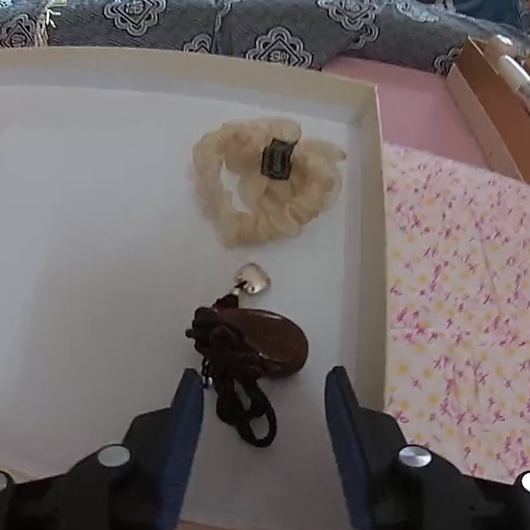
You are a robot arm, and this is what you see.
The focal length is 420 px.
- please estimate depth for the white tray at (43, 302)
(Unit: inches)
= 6.6
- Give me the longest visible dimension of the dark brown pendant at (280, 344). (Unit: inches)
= 1.2
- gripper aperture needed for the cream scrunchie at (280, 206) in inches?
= 2.8
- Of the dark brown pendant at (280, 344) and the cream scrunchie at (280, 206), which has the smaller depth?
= dark brown pendant
